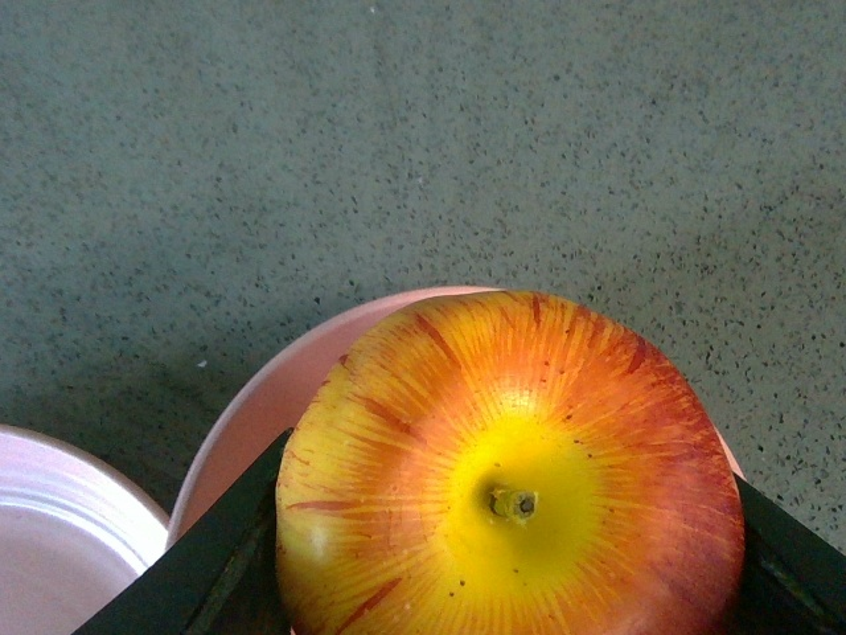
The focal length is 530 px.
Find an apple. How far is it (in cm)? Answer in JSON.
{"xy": [504, 466], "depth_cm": 6.9}
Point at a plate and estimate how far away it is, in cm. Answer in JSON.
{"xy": [83, 532], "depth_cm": 15.0}
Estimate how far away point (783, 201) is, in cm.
22.4
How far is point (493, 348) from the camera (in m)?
0.07
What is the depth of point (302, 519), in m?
0.07
